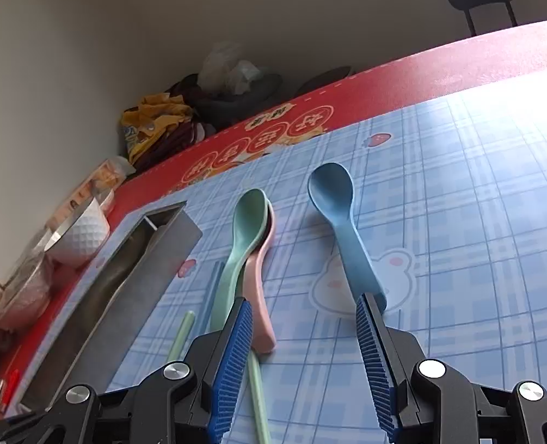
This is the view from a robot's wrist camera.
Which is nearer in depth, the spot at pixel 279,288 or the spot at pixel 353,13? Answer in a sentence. The nearer one is the spot at pixel 279,288.
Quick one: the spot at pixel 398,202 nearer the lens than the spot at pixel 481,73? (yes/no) Yes.
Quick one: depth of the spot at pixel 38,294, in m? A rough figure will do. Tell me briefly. Close to 0.49 m.
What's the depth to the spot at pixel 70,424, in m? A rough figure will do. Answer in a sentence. I'd say 0.06 m.
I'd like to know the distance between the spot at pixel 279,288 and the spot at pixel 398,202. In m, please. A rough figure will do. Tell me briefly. About 0.10 m apart.
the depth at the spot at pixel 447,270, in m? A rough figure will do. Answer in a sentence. I'd estimate 0.16 m.
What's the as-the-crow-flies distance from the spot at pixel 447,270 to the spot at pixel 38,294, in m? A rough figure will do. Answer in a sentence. I get 0.62 m.
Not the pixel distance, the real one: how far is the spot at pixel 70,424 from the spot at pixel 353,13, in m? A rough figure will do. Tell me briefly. Looks like 1.27 m.
